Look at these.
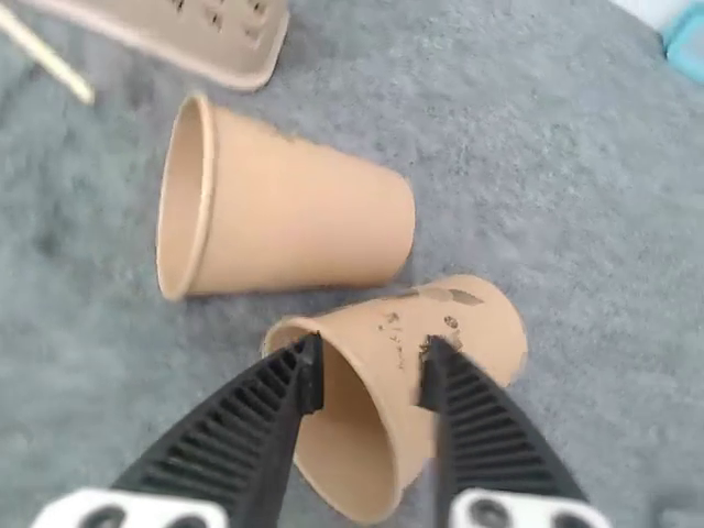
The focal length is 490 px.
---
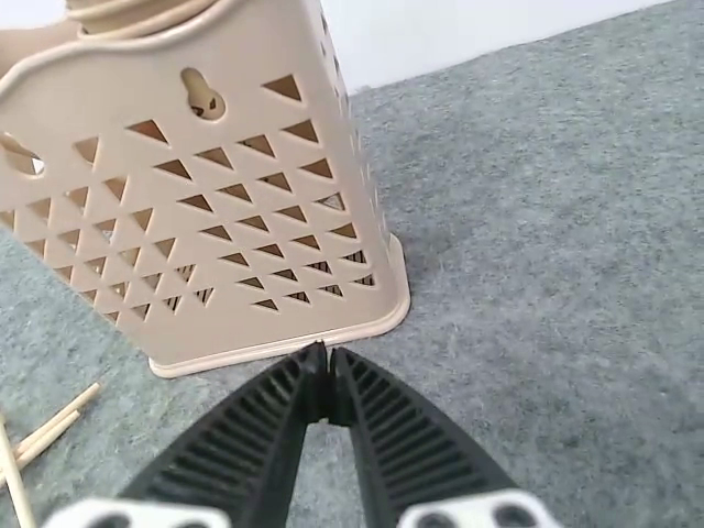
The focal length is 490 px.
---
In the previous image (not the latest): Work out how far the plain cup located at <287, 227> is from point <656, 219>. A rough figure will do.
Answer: 300 millimetres.
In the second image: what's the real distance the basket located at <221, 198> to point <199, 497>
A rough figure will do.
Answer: 121 millimetres.
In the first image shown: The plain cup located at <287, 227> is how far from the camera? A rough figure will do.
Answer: 167 millimetres.
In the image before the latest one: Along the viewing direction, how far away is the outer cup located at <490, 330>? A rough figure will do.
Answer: 198 millimetres.
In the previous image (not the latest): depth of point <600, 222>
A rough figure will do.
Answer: 326 millimetres.
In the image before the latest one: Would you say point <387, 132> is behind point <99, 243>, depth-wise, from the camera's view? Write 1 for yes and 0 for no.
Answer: 1
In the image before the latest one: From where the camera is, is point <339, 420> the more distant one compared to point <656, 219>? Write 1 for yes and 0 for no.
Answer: 0
